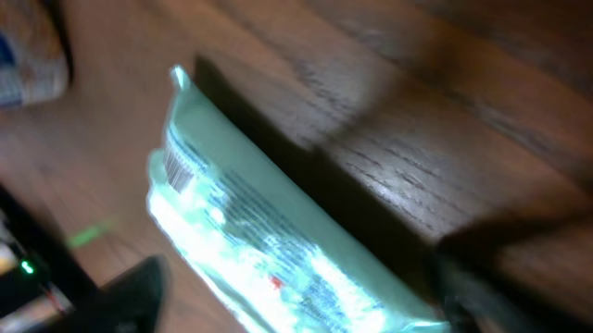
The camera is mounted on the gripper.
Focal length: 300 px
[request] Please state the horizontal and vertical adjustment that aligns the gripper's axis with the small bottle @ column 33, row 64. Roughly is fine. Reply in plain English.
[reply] Aligning the claw with the small bottle @ column 33, row 64 in the end effector's frame takes 0.14 m to the left and 0.05 m up.
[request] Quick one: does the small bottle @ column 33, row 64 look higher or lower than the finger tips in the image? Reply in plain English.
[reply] The small bottle @ column 33, row 64 is higher in the image.
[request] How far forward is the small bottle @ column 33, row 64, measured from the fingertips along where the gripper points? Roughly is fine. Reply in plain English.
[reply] The fingertips would come level with the small bottle @ column 33, row 64 after a forward move of 0.10 m.
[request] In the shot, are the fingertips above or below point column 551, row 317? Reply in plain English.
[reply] The fingertips appear above point column 551, row 317 in the shot.
